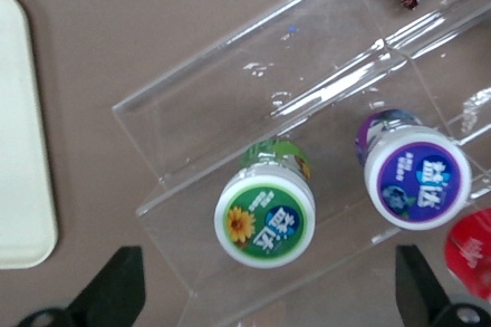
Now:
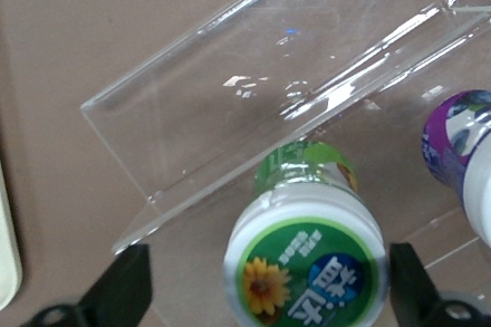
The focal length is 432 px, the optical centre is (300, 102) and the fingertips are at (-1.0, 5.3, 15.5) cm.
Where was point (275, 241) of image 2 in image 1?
[246, 197]
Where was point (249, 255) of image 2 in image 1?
[231, 205]
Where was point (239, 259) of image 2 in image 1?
[225, 208]
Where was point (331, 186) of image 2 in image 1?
[286, 168]
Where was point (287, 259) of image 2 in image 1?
[253, 208]
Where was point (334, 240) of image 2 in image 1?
[281, 198]
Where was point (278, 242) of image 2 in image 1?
[248, 197]
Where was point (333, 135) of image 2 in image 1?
[295, 136]
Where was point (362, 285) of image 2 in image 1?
[297, 226]
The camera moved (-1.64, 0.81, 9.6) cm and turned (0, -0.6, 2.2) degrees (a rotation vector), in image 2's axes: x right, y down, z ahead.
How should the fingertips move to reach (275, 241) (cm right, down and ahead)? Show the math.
Same point in image 1: (246, 197)
Lens distortion: small
With the camera's turn undone = (246, 197) rotated by (0, 0.6, -2.2) degrees = (254, 199)
Parallax in y = 199 - 241 = -42 px
Pixels from centre = 199 - 102 = 97 px
Depth = (focal length * move down - pixels from centre * move ahead) / parallax = (432 * 0.81 - 97 * 9.6) / (-42) = (349.92 - 931.2) / (-42) = -581.28 / (-42) = 13.8 cm
Right of the camera = (x - centre x) * depth / focal length = (275 - 300) * 13.8 / 432 = -0.8 cm
Down from the camera = (y - centre y) * depth / focal length = (241 - 102) * 13.8 / 432 = 4.4 cm
From the fingertips = (right, down, depth) - fingertips = (-0.8, 4.4, 13.8) - (-1.0, 5.3, 15.5) = (0.2, -0.9, -1.7) cm
Would the fingertips close on that exact spot? maybe
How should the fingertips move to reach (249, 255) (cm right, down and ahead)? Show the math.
Same point in image 1: (231, 205)
Lens distortion: small
With the camera's turn undone = (231, 205) rotated by (0, 0.6, -2.2) degrees = (240, 207)
Parallax in y = 207 - 255 = -48 px
Pixels from centre = 207 - 102 = 105 px
Depth = (focal length * move down - pixels from centre * move ahead) / parallax = (432 * 0.81 - 105 * 9.6) / (-48) = (349.92 - 1008) / (-48) = -658.08 / (-48) = 13.7 cm
Right of the camera = (x - centre x) * depth / focal length = (249 - 300) * 13.7 / 432 = -1.6 cm
Down from the camera = (y - centre y) * depth / focal length = (255 - 102) * 13.7 / 432 = 4.9 cm
From the fingertips = (right, down, depth) - fingertips = (-1.6, 4.9, 13.7) - (-1.0, 5.3, 15.5) = (-0.6, -0.4, -1.8) cm
Would the fingertips close on that exact spot? yes
